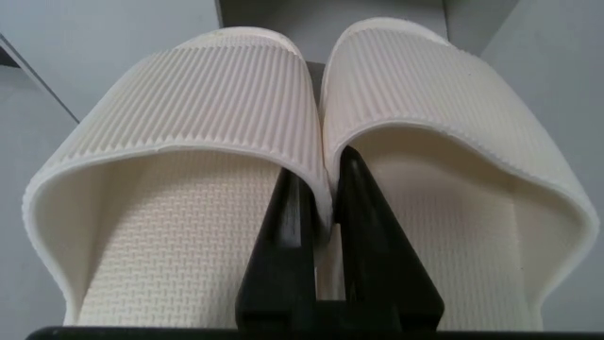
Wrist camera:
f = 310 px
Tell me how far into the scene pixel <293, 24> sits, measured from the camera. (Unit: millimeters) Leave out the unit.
426
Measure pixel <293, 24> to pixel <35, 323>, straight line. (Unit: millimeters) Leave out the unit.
600
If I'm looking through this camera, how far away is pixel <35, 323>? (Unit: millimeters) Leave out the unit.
479
